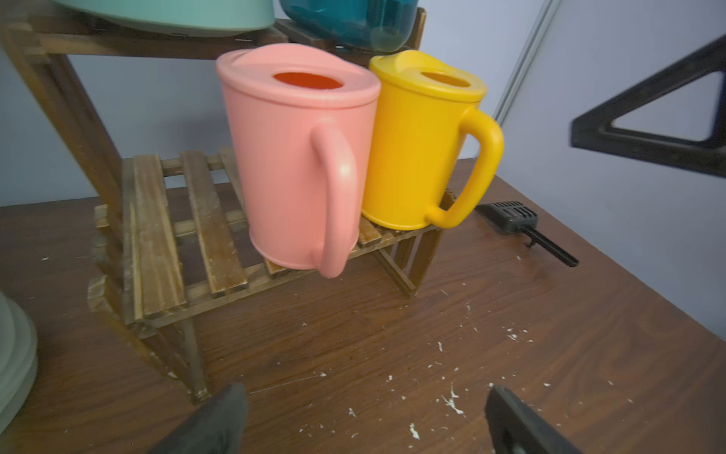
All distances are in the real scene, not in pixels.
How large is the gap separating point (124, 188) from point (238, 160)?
0.165m

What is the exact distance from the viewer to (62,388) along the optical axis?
255 millimetres

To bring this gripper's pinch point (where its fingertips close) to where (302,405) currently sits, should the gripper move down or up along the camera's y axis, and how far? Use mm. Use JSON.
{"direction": "down", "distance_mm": 112}

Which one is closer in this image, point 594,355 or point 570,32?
point 594,355

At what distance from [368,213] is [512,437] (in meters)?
0.197

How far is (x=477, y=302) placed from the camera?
42.2 centimetres

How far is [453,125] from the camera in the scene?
19.6 centimetres

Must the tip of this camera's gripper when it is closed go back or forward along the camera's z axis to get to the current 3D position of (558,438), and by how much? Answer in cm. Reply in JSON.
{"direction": "back", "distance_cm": 2.9}

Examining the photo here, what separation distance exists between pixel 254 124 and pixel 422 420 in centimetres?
31.5

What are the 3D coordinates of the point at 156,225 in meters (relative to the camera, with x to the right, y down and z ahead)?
(-0.176, -0.017, 0.217)

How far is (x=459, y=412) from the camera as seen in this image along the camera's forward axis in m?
0.302

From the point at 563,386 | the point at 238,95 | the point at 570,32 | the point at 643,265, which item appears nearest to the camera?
the point at 238,95

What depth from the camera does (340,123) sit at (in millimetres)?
137

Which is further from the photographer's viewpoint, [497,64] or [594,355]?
[497,64]

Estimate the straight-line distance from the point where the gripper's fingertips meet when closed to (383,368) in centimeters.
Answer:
25.0

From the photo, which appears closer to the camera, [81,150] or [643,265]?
[81,150]

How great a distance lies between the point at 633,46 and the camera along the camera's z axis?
530 millimetres

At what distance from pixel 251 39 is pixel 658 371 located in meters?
0.644

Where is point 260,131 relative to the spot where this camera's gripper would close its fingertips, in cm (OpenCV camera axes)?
(-5.4, -10.7, 4.0)

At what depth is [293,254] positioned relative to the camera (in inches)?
7.26

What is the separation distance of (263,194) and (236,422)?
0.113 metres

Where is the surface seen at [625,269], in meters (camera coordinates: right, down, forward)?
(0.598, 0.048, 0.578)

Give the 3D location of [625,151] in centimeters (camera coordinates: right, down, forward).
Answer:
(15.6, -5.3, 15.1)

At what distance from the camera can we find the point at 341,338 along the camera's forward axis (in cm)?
34.6

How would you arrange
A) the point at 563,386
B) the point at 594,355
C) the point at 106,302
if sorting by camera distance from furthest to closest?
the point at 594,355 → the point at 563,386 → the point at 106,302

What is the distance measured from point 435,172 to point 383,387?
0.782ft

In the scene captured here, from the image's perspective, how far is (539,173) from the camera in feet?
2.381
